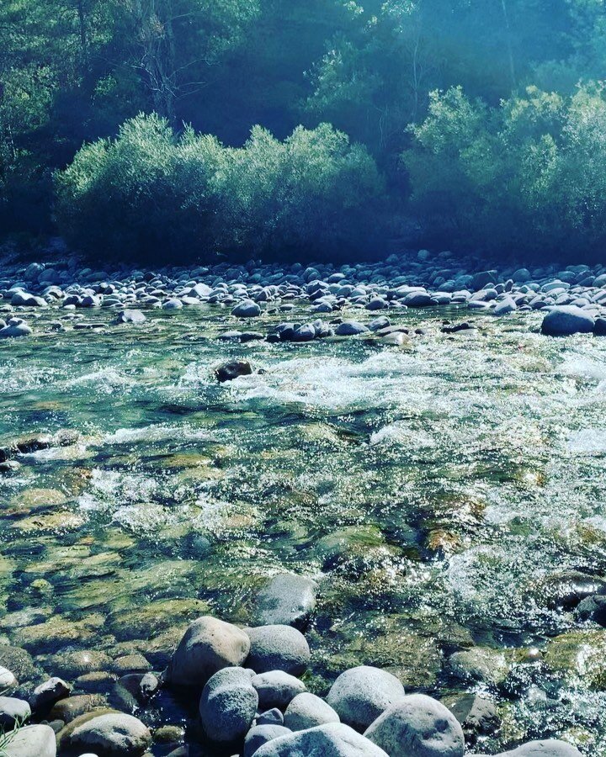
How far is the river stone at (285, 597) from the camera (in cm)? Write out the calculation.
Edge pixels: (255, 601), (316, 601)
Actual span ≈ 26.8 cm
Apparent span = 316 − 255 = 61 px
Focal length ≈ 790 px
Depth = focal length × actual span / apparent span = 790 × 26.8 / 61 = 347.1 cm
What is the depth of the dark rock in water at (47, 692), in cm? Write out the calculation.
Edge pixels: (31, 706), (69, 684)
Actual span ≈ 15.7 cm
Apparent span = √((69 − 31)² + (706 − 684)²) = 44 px
Depth = focal length × actual span / apparent span = 790 × 15.7 / 44 = 281.9 cm
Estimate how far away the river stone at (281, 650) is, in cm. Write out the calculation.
Edge pixels: (246, 659), (310, 658)
Actual span ≈ 24.4 cm
Apparent span = √((310 − 246)² + (659 − 658)²) = 64 px
Depth = focal length × actual span / apparent span = 790 × 24.4 / 64 = 301.2 cm
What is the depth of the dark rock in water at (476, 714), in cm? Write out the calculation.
Edge pixels: (448, 708), (497, 708)
Actual span ≈ 16.6 cm
Apparent span = 497 − 448 = 49 px
Depth = focal length × actual span / apparent span = 790 × 16.6 / 49 = 267.6 cm
